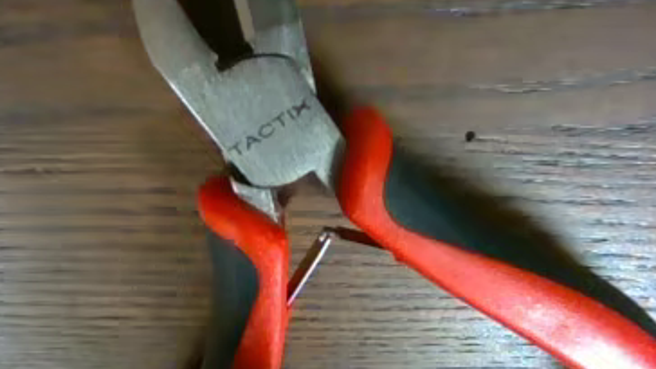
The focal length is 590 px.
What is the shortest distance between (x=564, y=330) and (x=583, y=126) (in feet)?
0.088

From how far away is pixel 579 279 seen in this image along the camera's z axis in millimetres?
87

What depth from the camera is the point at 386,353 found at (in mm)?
93

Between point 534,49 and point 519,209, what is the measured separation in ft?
0.072

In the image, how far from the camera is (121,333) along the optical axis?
3.33 inches

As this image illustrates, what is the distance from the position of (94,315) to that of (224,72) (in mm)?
43

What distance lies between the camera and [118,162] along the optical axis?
0.075m

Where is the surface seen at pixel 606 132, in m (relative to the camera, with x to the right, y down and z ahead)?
(0.036, -0.007, 0.085)

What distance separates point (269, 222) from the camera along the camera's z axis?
0.073m

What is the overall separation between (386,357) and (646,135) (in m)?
0.048

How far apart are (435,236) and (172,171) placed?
3.5 cm

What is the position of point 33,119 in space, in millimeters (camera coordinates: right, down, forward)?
(-38, -9, 71)

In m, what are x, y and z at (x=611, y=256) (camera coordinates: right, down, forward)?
(0.041, 0.011, 0.092)

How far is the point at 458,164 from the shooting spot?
8.3cm

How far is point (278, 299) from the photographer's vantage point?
7.5 cm

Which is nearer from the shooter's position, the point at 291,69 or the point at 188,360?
the point at 291,69

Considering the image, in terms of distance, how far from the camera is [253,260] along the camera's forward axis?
75mm

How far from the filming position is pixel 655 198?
0.294ft
